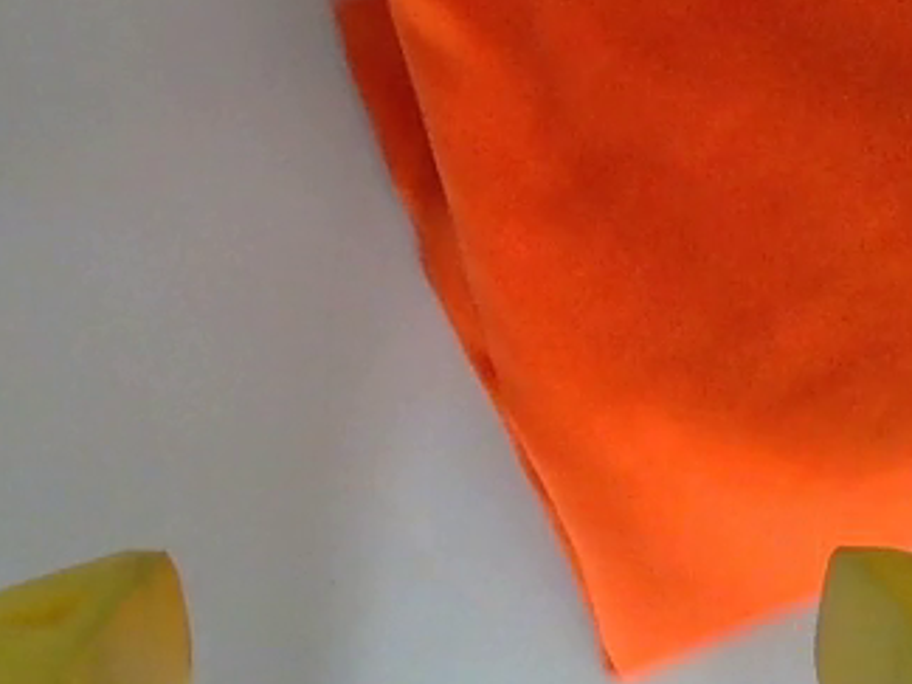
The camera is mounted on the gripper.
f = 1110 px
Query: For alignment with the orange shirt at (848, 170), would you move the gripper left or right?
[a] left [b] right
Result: [b] right
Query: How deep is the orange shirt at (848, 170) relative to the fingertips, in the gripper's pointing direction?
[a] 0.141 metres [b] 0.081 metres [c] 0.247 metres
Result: [a] 0.141 metres
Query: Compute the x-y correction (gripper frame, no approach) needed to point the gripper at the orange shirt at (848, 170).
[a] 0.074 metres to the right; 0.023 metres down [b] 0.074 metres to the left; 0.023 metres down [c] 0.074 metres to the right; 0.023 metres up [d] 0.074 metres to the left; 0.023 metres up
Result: [a] 0.074 metres to the right; 0.023 metres down
